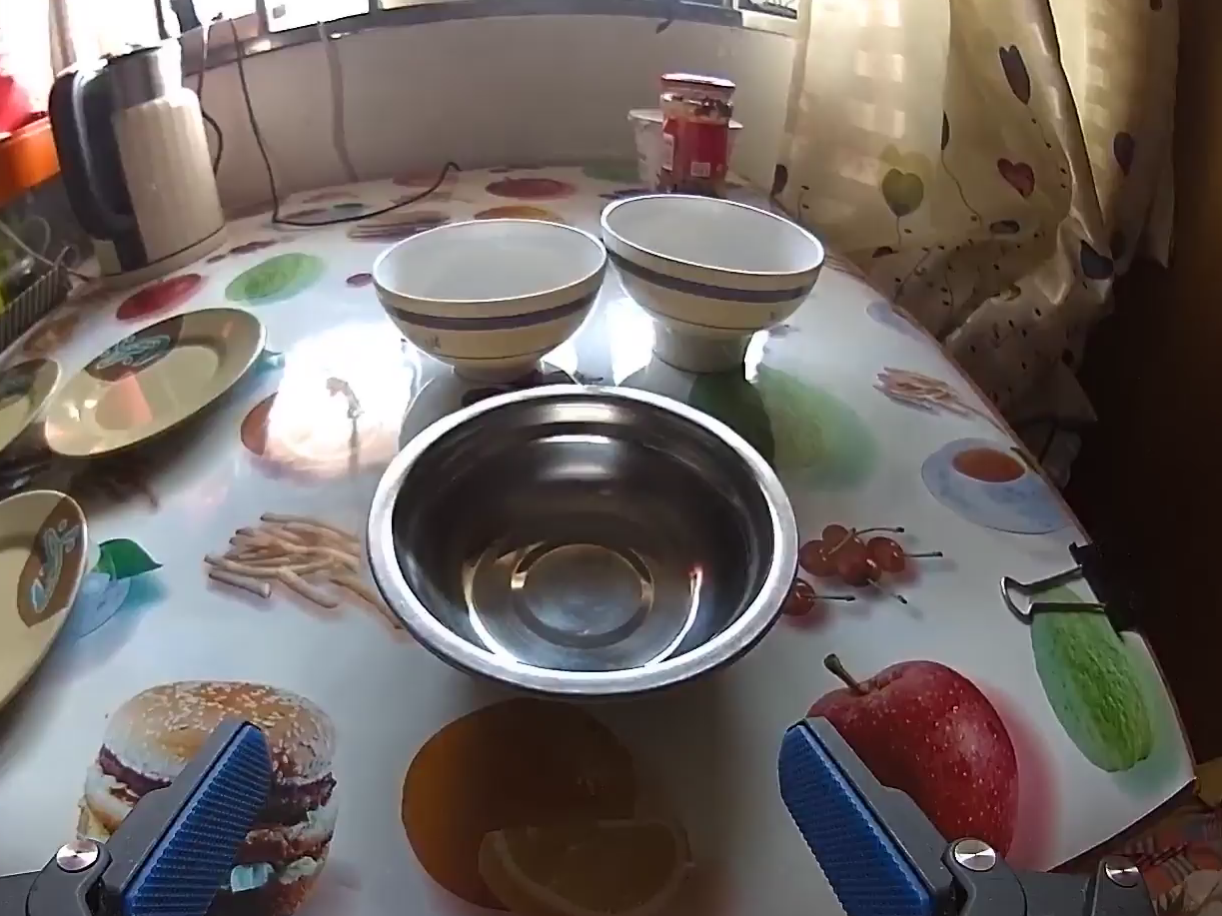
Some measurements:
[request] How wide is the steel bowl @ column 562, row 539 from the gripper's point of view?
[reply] 0.13 metres.
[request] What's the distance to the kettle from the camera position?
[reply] 0.37 metres.
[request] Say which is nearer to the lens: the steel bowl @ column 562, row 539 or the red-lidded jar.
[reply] The steel bowl.
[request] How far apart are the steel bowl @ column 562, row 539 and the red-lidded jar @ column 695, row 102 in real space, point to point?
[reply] 0.43 metres.
